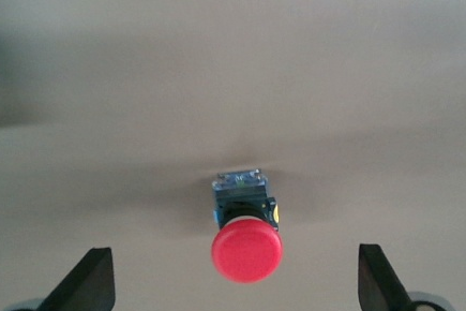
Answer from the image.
> Estimate the red button at column 247, row 245's real width, not how big it looks in the image. I need it in centimeters. Round it. Leave out the unit.
4
> Checking: how far is the red button at column 247, row 245 from my camera right now? I need it in centimeters. Round it. Leave out the unit.
22
